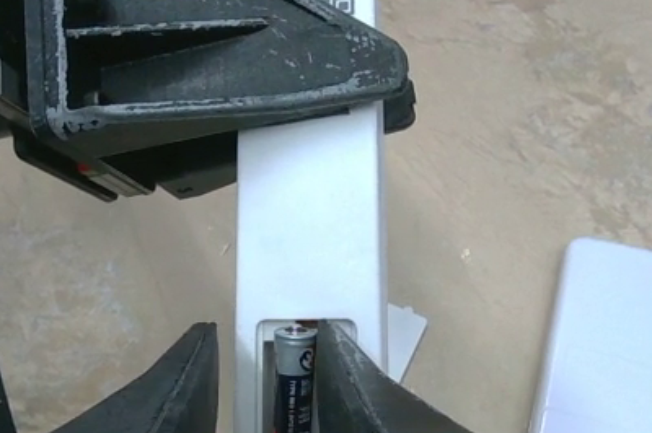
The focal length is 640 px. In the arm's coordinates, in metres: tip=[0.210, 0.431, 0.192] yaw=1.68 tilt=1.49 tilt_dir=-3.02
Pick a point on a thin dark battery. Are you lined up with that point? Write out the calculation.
Thin dark battery: pixel (295, 339)
Spot straight below the gripper: (265, 339)
Gap right in the image ≈ 0.008 m
Gap up in the image ≈ -0.002 m
Image right, in the arm's axes = (cos(yaw), sin(yaw)) = (cos(1.68), sin(1.68)) = (-0.109, 0.994)
Image up, in the arm's axes = (-sin(yaw), cos(yaw)) = (-0.994, -0.109)
Move = gap right · image right + gap up · image up = 0.008 · (-0.109, 0.994) + (-0.002) · (-0.994, -0.109) = (0.001, 0.008) m
Target = tip + move = (0.210, 0.431) + (0.001, 0.008) = (0.211, 0.439) m
Length of the move = √(0.001² + 0.008²) = 0.008 m
Lined up (within 0.02 m)? 0.008 < 0.02, so yes
